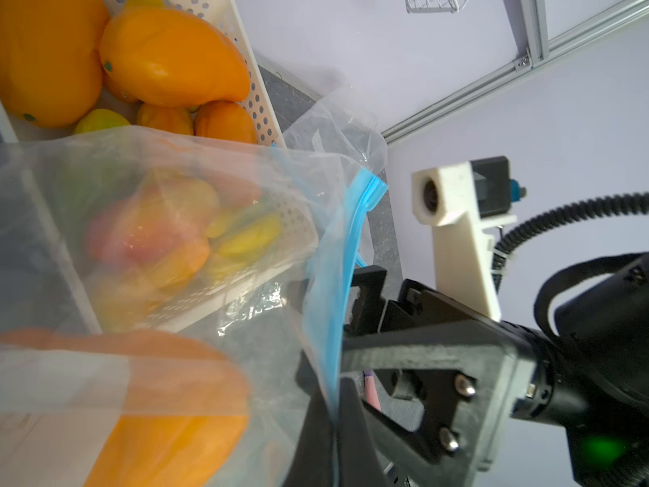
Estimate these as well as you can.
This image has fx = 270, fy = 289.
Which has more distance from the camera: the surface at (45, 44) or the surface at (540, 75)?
the surface at (540, 75)
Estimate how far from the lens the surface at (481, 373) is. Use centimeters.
about 9.8 cm
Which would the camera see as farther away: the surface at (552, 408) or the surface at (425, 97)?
the surface at (425, 97)
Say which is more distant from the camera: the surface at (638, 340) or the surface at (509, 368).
the surface at (638, 340)
